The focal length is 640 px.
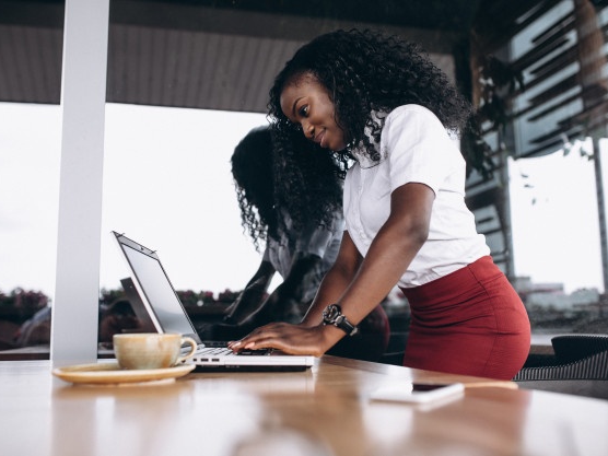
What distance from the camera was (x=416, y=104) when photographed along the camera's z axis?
1.72m

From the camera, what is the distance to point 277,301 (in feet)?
9.06

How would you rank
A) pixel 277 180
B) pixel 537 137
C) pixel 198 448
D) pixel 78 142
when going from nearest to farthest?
1. pixel 198 448
2. pixel 78 142
3. pixel 277 180
4. pixel 537 137

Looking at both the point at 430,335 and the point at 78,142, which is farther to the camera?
the point at 78,142

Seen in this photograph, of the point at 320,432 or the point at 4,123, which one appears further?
the point at 4,123

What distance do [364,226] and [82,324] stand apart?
1.10m

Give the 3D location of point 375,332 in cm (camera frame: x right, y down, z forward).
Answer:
(33, 48, 293)

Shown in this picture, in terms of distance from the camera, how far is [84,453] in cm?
51

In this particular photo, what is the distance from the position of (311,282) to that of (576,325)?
4.85 ft

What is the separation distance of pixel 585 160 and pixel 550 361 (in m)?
1.32

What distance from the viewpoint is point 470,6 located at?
3565 mm

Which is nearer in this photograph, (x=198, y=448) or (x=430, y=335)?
(x=198, y=448)

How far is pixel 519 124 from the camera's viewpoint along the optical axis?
12.1 ft

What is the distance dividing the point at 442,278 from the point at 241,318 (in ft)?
4.11

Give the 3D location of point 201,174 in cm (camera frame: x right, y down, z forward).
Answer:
(-44, -23, 274)

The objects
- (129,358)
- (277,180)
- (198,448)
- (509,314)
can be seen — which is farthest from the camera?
(277,180)

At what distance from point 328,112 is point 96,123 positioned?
91 cm

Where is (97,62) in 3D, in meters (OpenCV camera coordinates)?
(-0.75, -0.60, 2.33)

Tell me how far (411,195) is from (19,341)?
1.75 meters

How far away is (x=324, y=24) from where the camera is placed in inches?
125

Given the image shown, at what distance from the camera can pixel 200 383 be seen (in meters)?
1.01

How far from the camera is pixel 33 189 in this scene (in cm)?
255

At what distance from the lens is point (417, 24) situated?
3.37 metres
